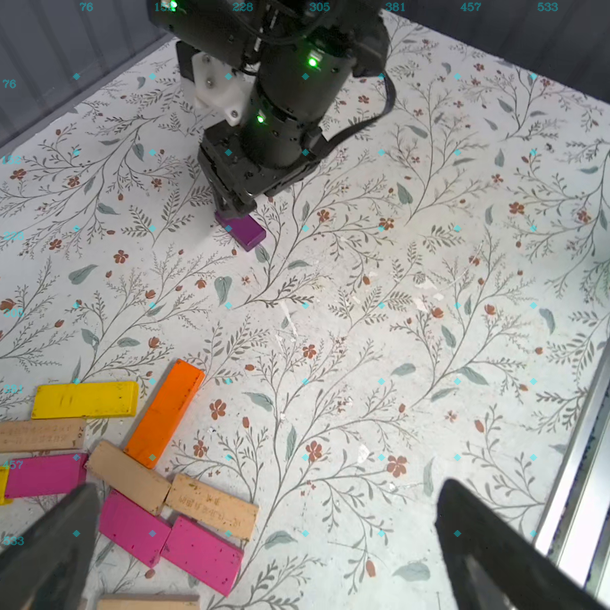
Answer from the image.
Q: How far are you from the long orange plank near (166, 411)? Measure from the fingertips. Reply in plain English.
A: Measured at the fingertips, my distance to the long orange plank near (166, 411) is 236 mm.
